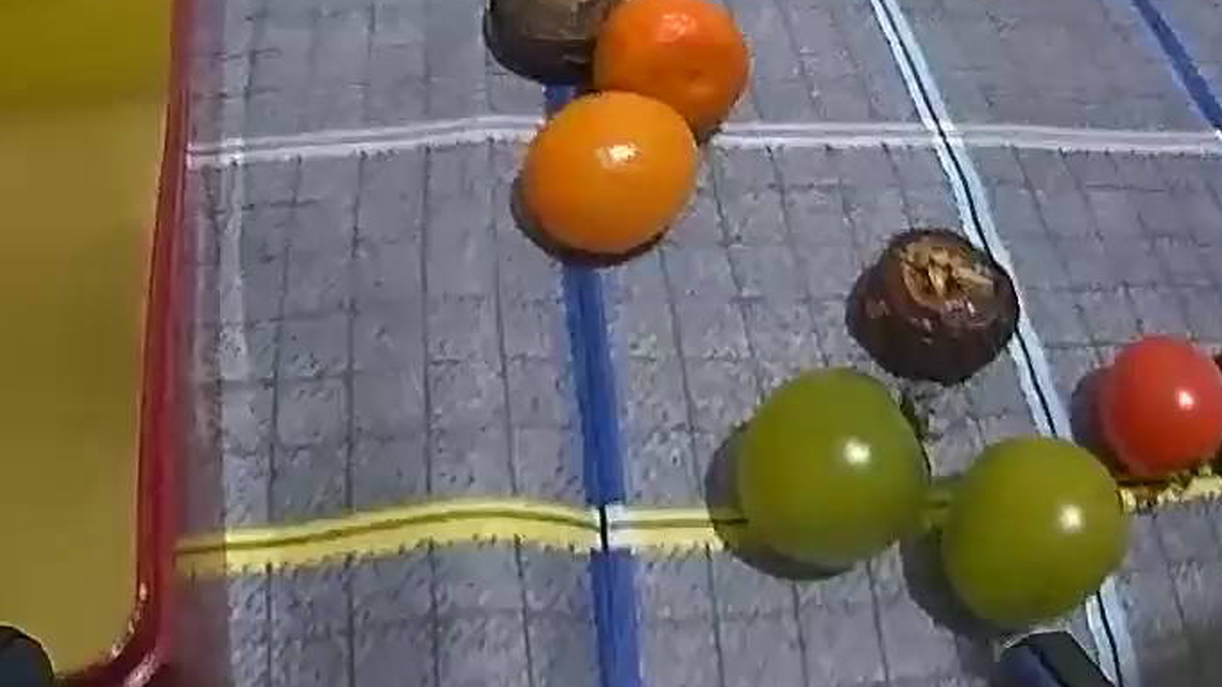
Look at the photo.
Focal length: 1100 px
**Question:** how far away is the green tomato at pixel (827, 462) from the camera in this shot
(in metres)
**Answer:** The z-distance from the camera to the green tomato at pixel (827, 462) is 0.186 metres.

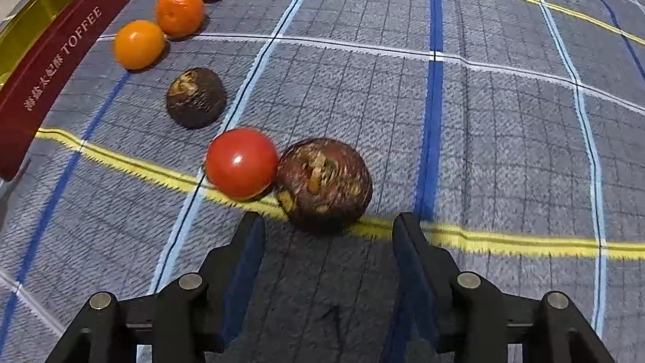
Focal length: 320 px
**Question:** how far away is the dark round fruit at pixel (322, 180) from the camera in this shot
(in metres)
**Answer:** The z-distance from the camera to the dark round fruit at pixel (322, 180) is 0.117 metres.

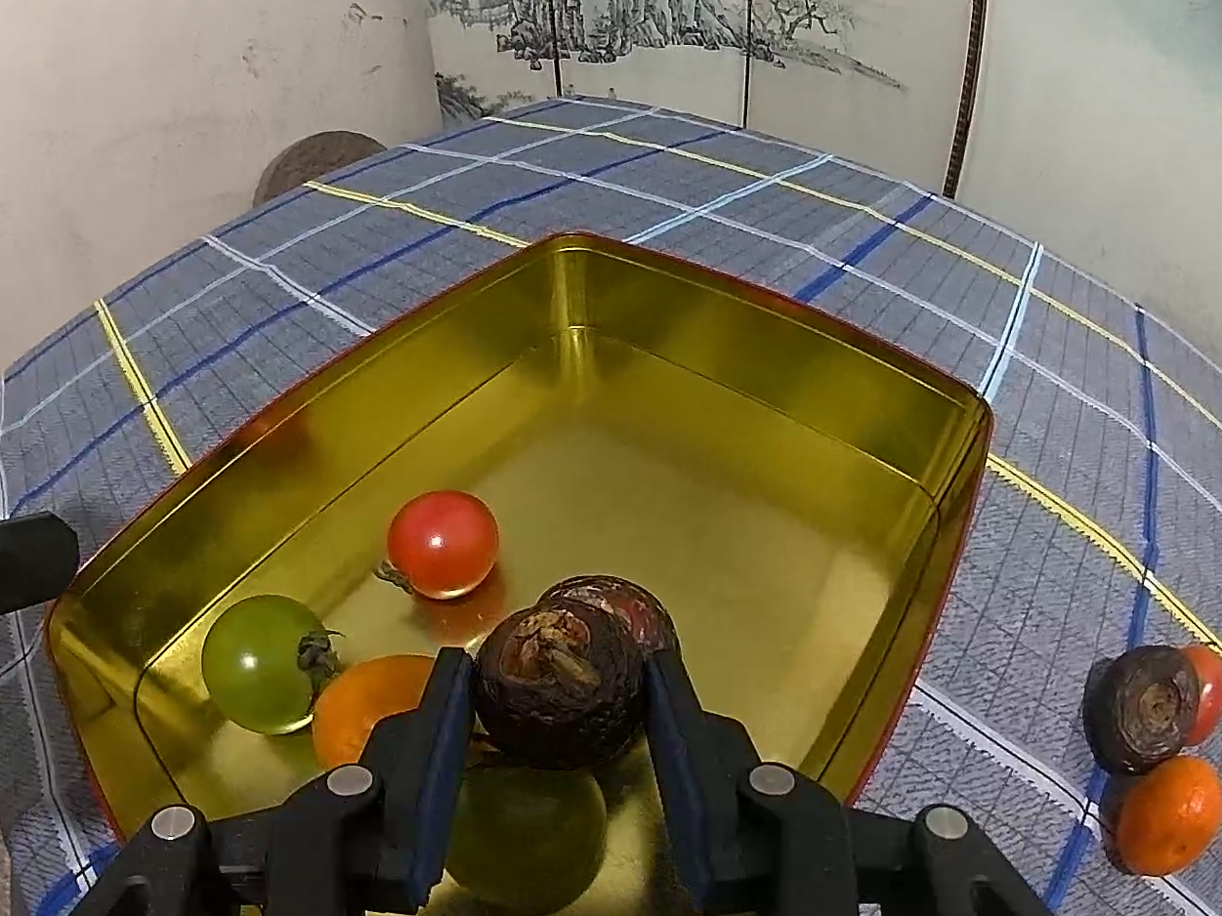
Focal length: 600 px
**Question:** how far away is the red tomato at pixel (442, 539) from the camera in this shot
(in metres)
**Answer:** The z-distance from the camera to the red tomato at pixel (442, 539) is 0.158 metres.

